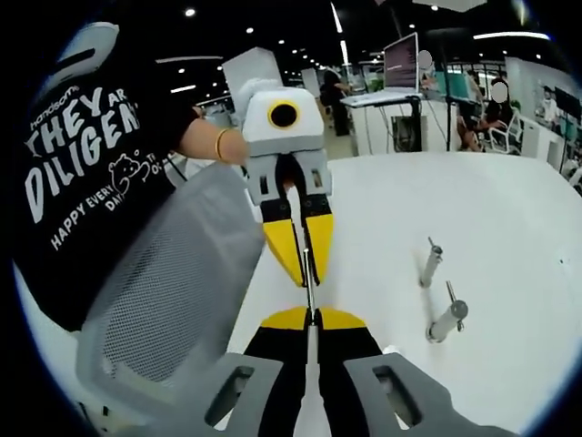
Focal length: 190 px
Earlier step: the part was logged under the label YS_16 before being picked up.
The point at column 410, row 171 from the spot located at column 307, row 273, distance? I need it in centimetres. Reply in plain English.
42.3 centimetres or so.
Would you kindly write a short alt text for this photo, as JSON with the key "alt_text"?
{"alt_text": "Wide-angle view of two grippers with yellow and black tips meeting over a table, with a person in a printed black T-shirt on the left and an office behind."}
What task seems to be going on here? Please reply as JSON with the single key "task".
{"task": "Two grippers seem to be holding or passing a thin metallic object between their tips above a table."}
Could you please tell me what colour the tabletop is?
The tabletop is white.
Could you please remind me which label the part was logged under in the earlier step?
The part was logged under the label YS_16.
